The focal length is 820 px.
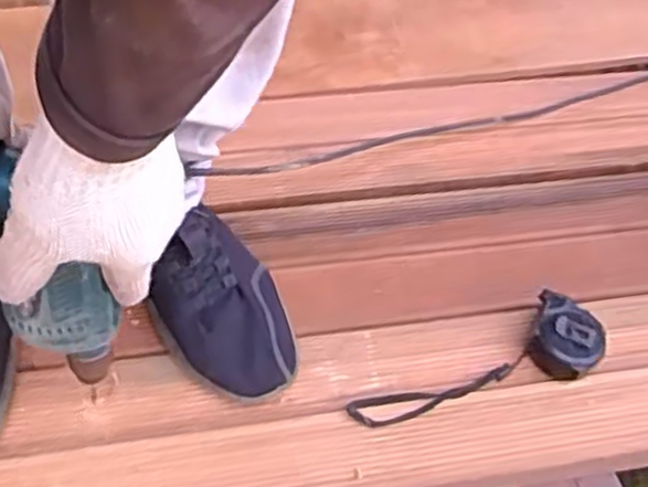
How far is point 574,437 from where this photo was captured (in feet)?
2.320

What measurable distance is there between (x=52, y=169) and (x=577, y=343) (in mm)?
484

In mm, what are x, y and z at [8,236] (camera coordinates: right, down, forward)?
(-163, -3, 416)

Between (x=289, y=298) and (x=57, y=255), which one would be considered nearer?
(x=57, y=255)

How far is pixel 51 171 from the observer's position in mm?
383

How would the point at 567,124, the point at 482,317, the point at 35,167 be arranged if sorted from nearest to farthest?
the point at 35,167 → the point at 482,317 → the point at 567,124

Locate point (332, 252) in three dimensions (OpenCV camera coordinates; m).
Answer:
(0.008, 0.008, 0.788)

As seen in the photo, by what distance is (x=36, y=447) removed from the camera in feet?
2.052

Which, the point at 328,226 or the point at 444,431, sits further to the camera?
the point at 328,226

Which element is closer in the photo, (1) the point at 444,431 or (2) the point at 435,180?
(1) the point at 444,431

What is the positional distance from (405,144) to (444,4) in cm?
31.3

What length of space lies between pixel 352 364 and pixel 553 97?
447mm

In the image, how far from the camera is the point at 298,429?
66.5cm

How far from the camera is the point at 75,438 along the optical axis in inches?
24.90

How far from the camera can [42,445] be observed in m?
0.627

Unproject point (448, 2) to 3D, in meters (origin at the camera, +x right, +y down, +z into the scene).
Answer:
(0.164, -0.318, 1.086)

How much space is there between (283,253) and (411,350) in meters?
0.151

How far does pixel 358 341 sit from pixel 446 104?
1.102 feet

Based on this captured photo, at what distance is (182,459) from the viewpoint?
0.634m

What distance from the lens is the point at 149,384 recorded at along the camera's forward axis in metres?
0.669

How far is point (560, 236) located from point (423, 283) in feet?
0.494

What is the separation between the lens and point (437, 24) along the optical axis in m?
1.057

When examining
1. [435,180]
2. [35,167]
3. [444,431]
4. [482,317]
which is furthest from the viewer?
[435,180]
